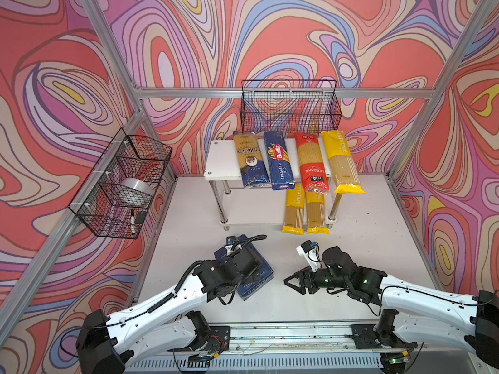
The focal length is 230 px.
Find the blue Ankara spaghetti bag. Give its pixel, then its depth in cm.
(254, 171), 72.7 cm
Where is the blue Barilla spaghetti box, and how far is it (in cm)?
(282, 175), 69.7 cm
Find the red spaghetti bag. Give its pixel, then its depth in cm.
(312, 160), 75.6 cm
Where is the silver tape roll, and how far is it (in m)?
(133, 186), 0.746 m
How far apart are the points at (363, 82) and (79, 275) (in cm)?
118.1
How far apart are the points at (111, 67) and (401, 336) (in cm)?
125.5
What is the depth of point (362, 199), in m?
1.139
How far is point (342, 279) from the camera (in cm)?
60.2
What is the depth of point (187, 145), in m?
1.127
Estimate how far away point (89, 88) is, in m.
0.706
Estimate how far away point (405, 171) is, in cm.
117.1
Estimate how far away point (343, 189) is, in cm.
69.1
